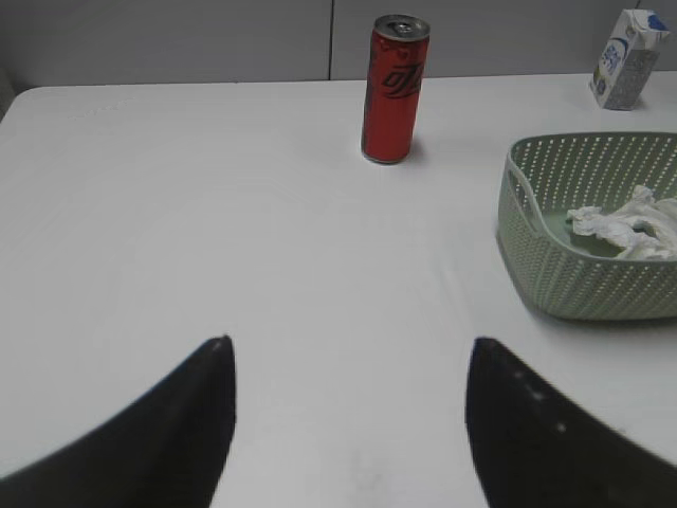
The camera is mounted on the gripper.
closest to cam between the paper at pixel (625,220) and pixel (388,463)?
Pixel (388,463)
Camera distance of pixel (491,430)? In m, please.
~0.10 metres
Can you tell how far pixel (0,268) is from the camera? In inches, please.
~17 inches
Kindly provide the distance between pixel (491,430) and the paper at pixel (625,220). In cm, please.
~44 centimetres
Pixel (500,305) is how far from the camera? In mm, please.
~440 millimetres
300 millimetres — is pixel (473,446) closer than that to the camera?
Yep
